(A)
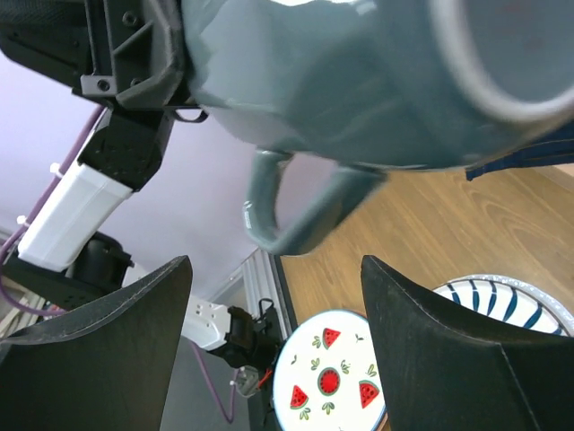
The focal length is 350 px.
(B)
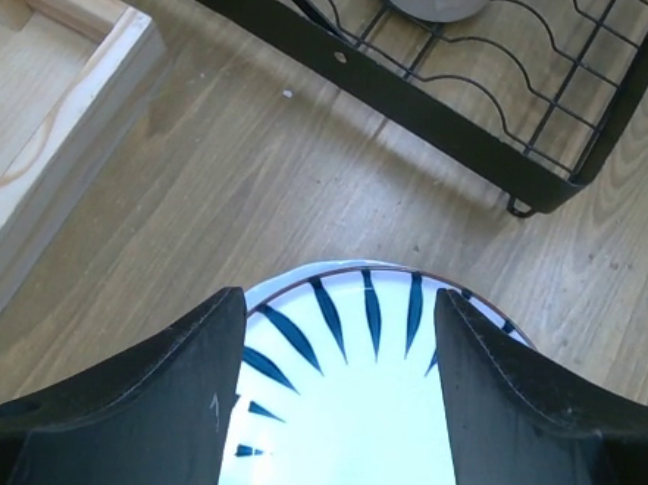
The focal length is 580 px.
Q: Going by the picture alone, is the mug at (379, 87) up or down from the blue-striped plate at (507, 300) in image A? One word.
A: Up.
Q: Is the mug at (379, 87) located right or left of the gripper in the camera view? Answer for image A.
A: Right.
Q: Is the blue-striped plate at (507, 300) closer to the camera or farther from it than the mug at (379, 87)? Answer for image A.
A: Farther.
